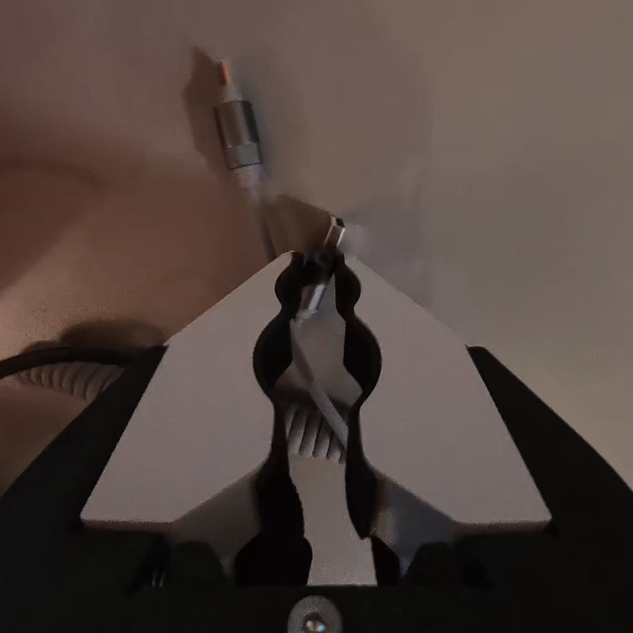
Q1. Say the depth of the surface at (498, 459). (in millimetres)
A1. 73

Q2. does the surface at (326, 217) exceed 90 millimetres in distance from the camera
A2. Yes

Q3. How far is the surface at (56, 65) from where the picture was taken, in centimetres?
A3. 14.9

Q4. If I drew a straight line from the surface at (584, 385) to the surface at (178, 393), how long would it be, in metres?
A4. 0.133

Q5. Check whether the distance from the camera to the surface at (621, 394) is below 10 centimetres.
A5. No

